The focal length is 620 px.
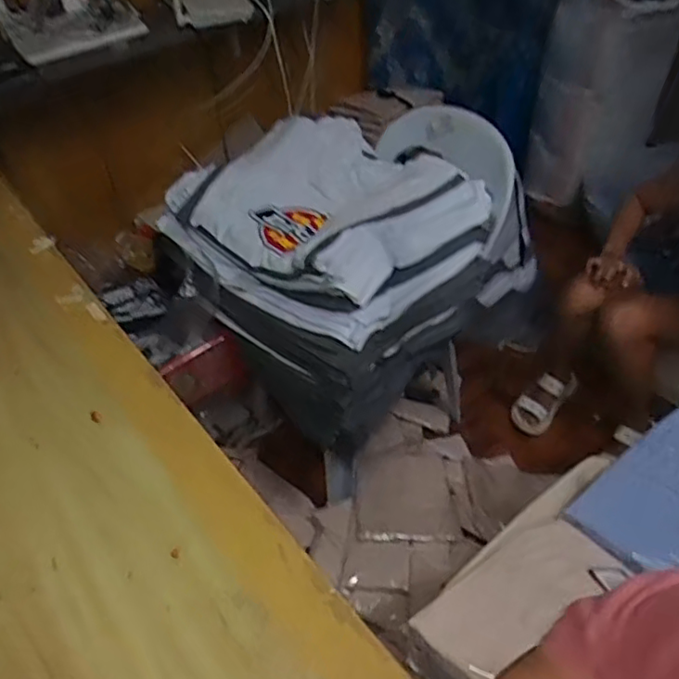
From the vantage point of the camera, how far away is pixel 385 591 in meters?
1.238

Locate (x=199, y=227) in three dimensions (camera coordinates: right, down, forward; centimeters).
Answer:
(-27.3, -21.9, 122.1)

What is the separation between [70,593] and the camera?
0.510 meters

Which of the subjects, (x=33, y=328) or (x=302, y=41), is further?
(x=302, y=41)

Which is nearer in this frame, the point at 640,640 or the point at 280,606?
the point at 640,640

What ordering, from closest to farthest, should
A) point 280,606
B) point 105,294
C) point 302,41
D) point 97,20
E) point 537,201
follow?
point 280,606 < point 97,20 < point 105,294 < point 302,41 < point 537,201

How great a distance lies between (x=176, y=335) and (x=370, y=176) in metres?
0.525

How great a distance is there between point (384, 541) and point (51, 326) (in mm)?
838

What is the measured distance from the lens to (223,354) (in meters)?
1.332

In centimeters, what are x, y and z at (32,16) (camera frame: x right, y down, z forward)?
(-58.1, -61.0, 118.0)

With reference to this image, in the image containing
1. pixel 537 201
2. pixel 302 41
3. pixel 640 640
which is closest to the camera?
pixel 640 640

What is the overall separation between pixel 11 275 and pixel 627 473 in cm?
78.9

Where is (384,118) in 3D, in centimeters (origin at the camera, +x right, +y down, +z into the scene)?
(12.1, -59.6, 168.3)

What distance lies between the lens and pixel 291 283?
43.19 inches

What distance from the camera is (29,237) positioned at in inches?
34.52

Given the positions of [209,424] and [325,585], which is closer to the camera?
[325,585]

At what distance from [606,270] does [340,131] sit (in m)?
0.638

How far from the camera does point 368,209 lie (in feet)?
3.881

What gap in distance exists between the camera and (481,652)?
20.37 inches

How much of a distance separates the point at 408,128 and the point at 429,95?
0.534m

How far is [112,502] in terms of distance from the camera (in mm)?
568

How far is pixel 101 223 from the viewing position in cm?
171.5

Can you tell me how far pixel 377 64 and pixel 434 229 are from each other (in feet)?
3.262
